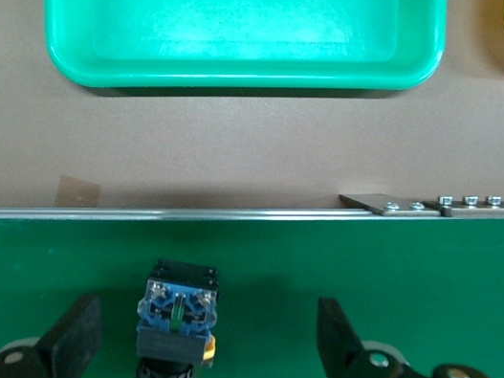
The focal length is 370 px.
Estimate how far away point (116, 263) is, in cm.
19.4
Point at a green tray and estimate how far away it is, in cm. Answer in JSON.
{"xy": [244, 76], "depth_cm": 23.2}
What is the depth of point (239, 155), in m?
0.263
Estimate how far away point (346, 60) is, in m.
0.257
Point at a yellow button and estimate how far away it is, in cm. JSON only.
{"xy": [174, 324], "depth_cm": 14.3}
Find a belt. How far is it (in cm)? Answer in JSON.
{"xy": [359, 266], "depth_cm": 19.9}
